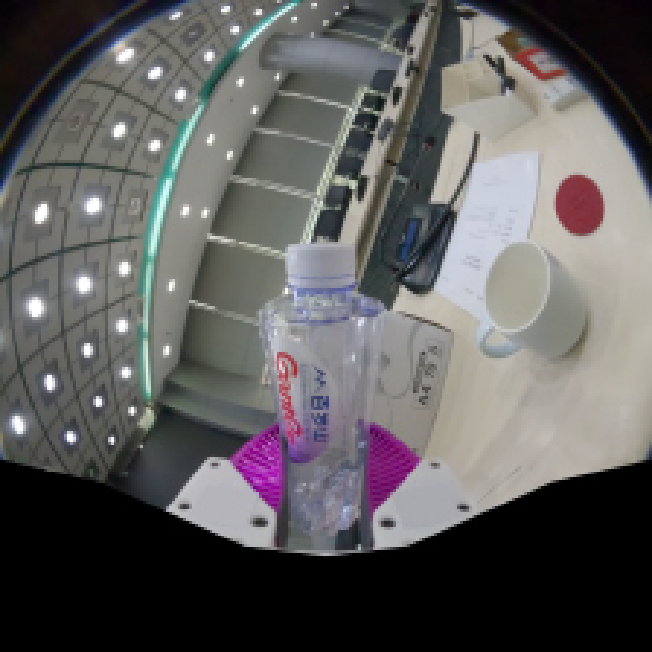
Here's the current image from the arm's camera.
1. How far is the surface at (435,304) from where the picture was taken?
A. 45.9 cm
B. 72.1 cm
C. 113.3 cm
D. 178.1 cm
A
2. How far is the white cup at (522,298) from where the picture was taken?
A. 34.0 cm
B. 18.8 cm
B
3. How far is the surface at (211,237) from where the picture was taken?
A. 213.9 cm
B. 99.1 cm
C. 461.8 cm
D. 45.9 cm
C
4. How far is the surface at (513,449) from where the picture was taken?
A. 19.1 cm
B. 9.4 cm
A
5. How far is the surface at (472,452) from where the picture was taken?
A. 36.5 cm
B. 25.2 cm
B
